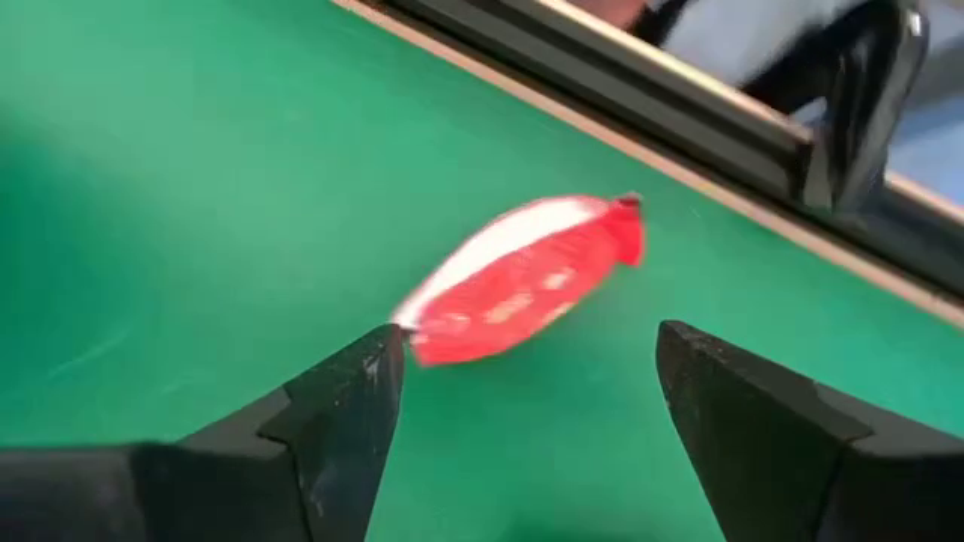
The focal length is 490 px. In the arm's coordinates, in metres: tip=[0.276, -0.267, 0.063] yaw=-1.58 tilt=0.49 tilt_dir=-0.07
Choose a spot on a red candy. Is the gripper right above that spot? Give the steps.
Red candy: pixel (536, 258)
Where the gripper would land: (508, 344)
Error right in the image ≈ 0.010 m
Error up in the image ≈ 0.028 m
Image right, in the arm's axes = (cos(yaw), sin(yaw)) = (cos(-1.58), sin(-1.58)) = (-0.009, -1.000)
Image up, in the arm's axes = (-sin(yaw), cos(yaw)) = (1.000, -0.009)
Move = error right × image right + error up × image up = 0.010 × (-0.009, -1.000) + 0.028 × (1.000, -0.009) = (0.028, -0.010) m
Goal = tip + move = (0.276, -0.267) + (0.028, -0.010) = (0.304, -0.277) m
Distance to move = √(0.028² + (-0.010)²) = 0.030 m
Lined up (within 0.02 m)? 0.030 ≥ 0.02, so no
